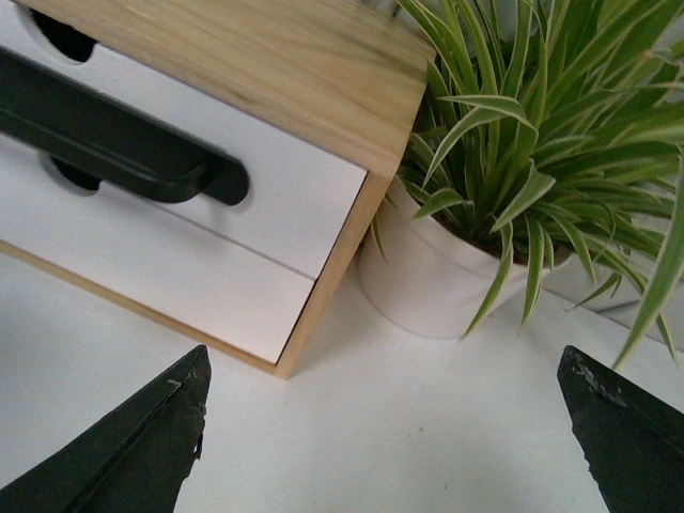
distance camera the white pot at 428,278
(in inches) That's 14.3 in.
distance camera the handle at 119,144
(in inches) That's 8.1 in.
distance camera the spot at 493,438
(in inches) That's 14.6 in.
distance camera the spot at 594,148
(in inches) That's 11.1 in.
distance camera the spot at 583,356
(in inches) That's 3.7 in.
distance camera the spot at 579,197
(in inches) That's 11.8 in.
